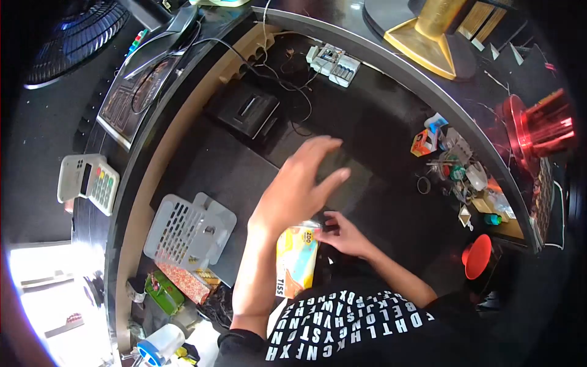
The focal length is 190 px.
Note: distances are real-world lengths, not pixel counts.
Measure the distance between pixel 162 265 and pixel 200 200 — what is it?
1.101 feet

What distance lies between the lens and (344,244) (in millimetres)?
382

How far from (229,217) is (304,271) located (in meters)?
0.215

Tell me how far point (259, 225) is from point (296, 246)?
0.709ft

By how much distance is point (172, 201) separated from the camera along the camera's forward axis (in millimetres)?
292

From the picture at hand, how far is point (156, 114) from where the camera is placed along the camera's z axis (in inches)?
9.33

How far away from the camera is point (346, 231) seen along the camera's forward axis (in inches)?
15.59

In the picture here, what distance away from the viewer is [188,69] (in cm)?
23.5

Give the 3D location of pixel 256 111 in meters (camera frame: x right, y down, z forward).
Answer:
(-0.088, -0.192, 0.429)

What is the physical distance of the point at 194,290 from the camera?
0.486m

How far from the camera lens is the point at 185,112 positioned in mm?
469

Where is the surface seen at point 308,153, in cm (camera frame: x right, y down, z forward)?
(1.9, -4.5, 23.0)

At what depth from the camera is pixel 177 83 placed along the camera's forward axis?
0.780ft

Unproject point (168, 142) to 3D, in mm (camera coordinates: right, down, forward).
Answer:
(-378, -143, 471)

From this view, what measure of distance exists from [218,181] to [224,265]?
0.222m

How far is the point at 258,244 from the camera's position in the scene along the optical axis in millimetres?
229
